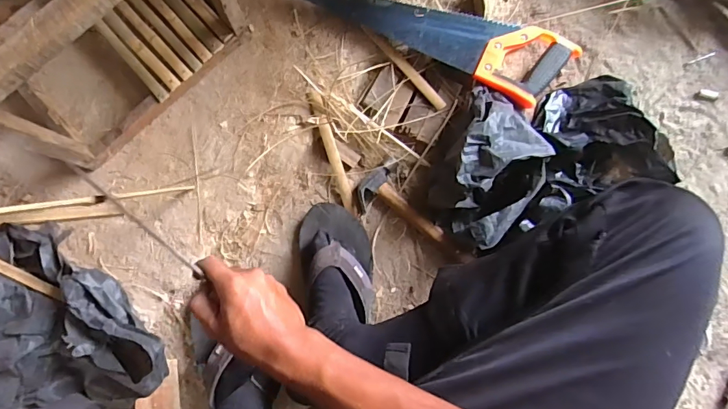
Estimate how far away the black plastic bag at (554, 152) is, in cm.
64.4
